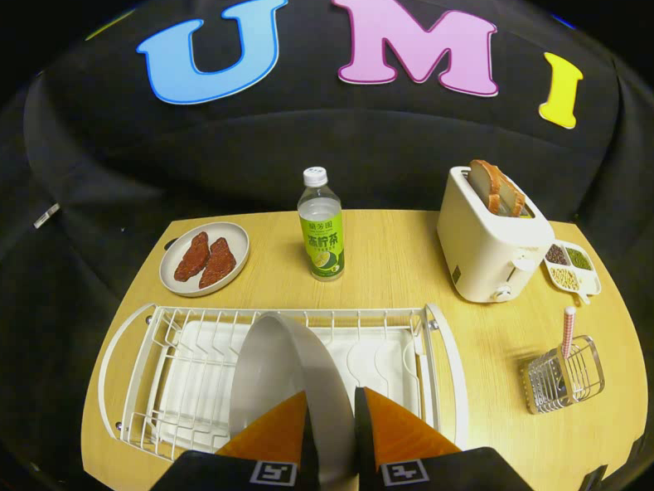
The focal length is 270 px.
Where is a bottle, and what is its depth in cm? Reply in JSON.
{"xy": [321, 203], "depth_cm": 34.7}
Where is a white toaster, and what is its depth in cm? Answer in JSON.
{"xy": [494, 245], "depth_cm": 31.2}
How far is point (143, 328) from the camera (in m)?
0.412
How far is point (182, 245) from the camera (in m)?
0.517
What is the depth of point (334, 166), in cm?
55.6
